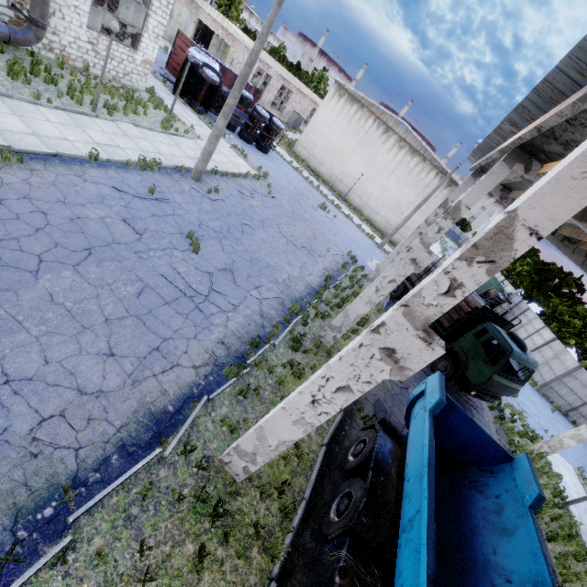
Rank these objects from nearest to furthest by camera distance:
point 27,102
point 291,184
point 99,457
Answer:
point 99,457
point 27,102
point 291,184

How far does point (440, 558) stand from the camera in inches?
209

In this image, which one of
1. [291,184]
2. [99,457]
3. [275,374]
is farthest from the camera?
[291,184]

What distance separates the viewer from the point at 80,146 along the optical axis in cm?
1041

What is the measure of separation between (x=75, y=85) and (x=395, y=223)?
2705 centimetres

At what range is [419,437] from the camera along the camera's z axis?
19.6ft

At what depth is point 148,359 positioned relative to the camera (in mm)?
6520

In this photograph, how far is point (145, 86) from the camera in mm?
18094

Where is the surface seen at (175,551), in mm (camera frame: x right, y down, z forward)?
(-1862, 4079, 4637)

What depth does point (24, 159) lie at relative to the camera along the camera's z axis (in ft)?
27.6

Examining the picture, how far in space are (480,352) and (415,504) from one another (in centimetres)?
1093

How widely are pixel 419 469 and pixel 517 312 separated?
41.8 metres

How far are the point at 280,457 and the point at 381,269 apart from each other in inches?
474

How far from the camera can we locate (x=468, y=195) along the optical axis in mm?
7914

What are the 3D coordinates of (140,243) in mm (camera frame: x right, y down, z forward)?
(-4622, -1513, 8883)

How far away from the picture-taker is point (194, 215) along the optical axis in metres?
11.8

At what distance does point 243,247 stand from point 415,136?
77.8 feet

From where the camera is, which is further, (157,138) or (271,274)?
(157,138)

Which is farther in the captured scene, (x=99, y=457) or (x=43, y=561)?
(x=99, y=457)

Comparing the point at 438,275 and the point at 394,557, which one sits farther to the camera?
the point at 394,557

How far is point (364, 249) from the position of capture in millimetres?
23484

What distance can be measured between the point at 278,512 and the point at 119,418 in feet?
11.9

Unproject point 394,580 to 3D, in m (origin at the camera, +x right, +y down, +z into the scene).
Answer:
(1.50, 4.23, 4.34)
